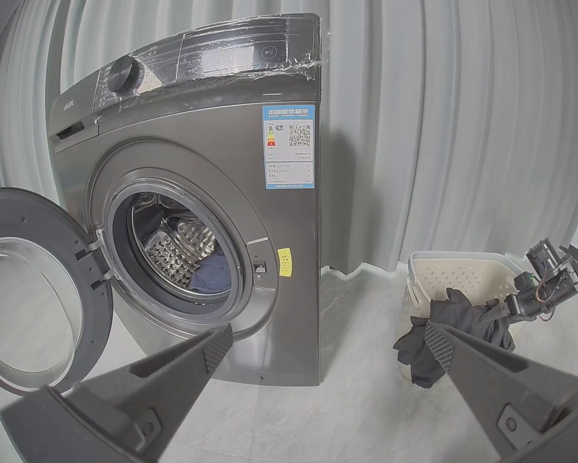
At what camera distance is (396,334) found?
63.2cm

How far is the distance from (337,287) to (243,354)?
1.989 ft

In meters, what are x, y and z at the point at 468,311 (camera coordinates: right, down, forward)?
(0.365, 0.174, 0.310)

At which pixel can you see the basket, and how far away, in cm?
(459, 268), 53.2 cm

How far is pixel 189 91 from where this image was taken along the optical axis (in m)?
0.235

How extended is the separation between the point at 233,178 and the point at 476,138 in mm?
1061

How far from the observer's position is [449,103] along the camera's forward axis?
59.8cm

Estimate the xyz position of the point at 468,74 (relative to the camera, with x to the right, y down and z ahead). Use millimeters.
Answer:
(779, -719, 548)

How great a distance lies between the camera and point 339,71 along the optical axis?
0.659 m

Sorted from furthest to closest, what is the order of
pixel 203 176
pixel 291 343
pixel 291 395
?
pixel 291 395 > pixel 291 343 > pixel 203 176

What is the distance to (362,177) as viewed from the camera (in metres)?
0.807

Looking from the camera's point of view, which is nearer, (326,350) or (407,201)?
(326,350)

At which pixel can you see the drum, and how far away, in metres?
(173, 244), 0.715 metres

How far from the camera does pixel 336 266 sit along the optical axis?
1.038 m

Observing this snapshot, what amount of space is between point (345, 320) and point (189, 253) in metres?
0.647

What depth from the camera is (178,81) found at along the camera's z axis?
226mm

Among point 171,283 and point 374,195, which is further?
point 374,195

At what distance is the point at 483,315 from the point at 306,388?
537 millimetres

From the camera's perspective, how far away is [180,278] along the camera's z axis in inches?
25.85

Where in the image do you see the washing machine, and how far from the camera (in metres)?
(294, 237), 0.315 metres

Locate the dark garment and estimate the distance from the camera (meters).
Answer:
(458,310), 0.314 meters
